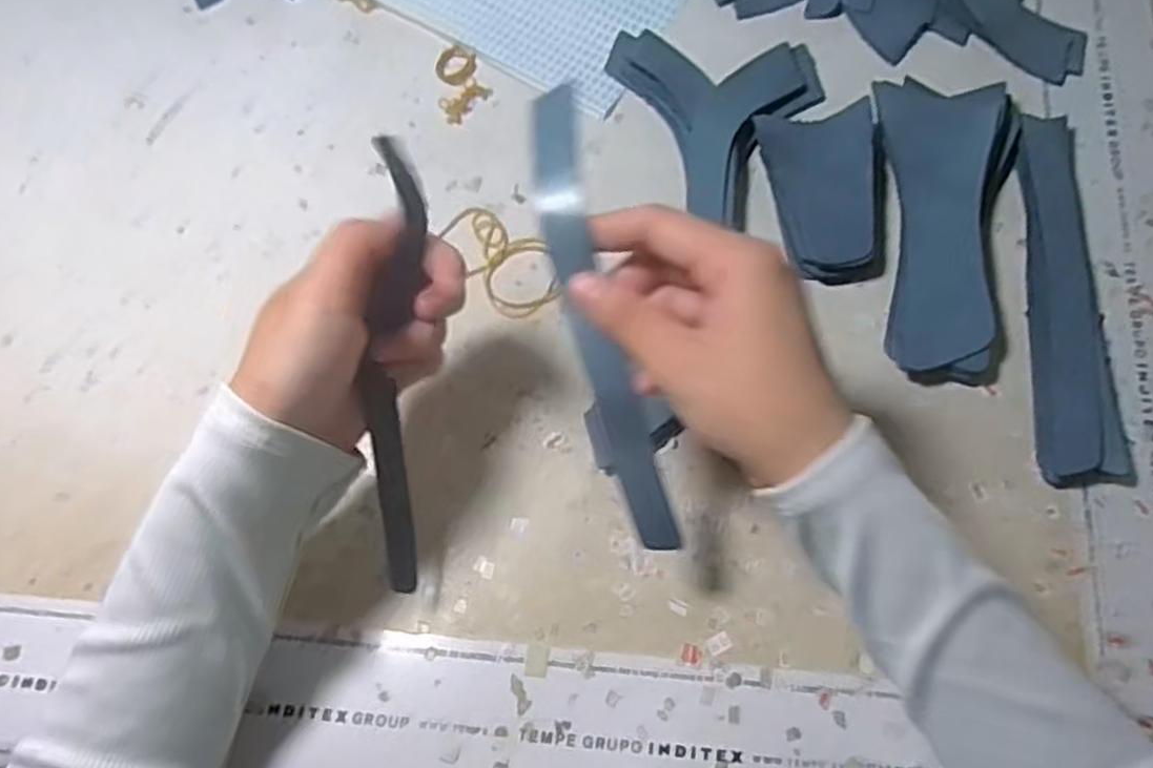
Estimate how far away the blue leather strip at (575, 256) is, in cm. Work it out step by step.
Endpoints: (542, 93), (655, 552)
Physical span: about 18.2 cm
Span in pixels = sqrt((655 - 542)^2 + (552 - 93)^2) = 473 px
Focal length: about 820 px
Depth = focal length * physical span / span in pixels = 820 * 18.2 / 473 = 31.6 cm
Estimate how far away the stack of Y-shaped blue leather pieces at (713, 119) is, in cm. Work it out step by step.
Endpoints: (607, 72), (817, 72)
Physical span: about 11.2 cm
Span in pixels = 817 - 607 = 210 px
Depth = focal length * physical span / span in pixels = 820 * 11.2 / 210 = 43.7 cm
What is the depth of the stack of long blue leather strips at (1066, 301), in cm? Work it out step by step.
Endpoints: (1022, 115), (1089, 484)
Physical span: about 18.1 cm
Span in pixels = sqrt((1089 - 1022)^2 + (484 - 115)^2) = 375 px
Depth = focal length * physical span / span in pixels = 820 * 18.1 / 375 = 39.6 cm
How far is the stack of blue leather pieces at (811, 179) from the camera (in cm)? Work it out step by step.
Endpoints: (849, 105), (849, 283)
Physical span: about 9.0 cm
Span in pixels = 283 - 105 = 178 px
Depth = focal length * physical span / span in pixels = 820 * 9.0 / 178 = 41.5 cm
